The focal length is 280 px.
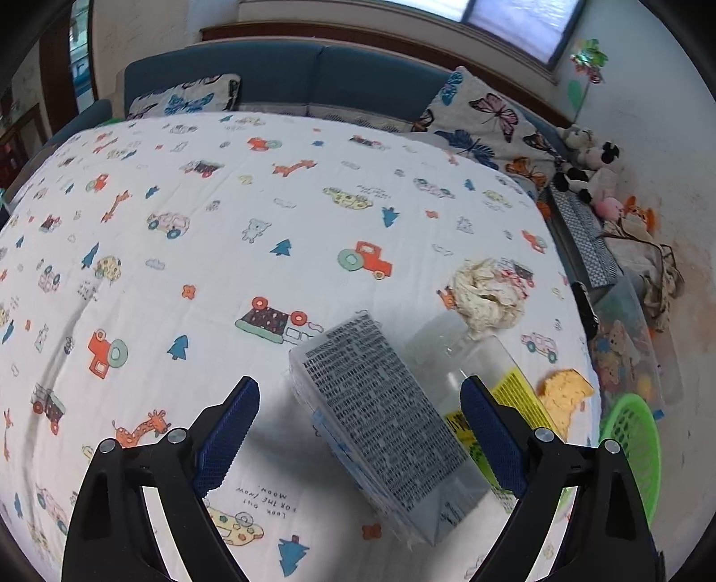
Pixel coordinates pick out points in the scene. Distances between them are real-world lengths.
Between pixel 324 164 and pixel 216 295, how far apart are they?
19.5cm

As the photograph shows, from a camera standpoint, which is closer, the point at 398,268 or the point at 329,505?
the point at 329,505

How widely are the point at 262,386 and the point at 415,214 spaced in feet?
0.71

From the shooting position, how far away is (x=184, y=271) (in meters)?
0.18

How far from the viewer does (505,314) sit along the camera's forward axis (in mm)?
182

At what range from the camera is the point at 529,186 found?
849 millimetres

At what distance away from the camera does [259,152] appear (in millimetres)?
277

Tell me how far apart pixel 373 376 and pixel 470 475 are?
64 mm

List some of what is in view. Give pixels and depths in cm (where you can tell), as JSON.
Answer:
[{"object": "carton", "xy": [381, 417], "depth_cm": 10.3}, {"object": "clear bottle", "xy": [470, 361]}, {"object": "crumpled paper wad", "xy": [487, 294], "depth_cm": 18.6}, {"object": "desk", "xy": [187, 250], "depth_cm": 19.5}]

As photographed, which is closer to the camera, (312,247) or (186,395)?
(186,395)

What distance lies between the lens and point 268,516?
12.0 cm

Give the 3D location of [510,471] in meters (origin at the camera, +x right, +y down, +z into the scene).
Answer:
(0.047, 0.051, 0.063)

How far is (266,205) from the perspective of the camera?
9.28 inches

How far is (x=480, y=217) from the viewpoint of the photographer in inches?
11.77

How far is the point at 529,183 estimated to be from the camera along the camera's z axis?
0.85 m

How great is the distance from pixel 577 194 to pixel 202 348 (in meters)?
1.29

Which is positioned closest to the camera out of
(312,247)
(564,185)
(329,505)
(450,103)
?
(329,505)

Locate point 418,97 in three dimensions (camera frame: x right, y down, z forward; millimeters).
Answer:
(234, -786, 814)
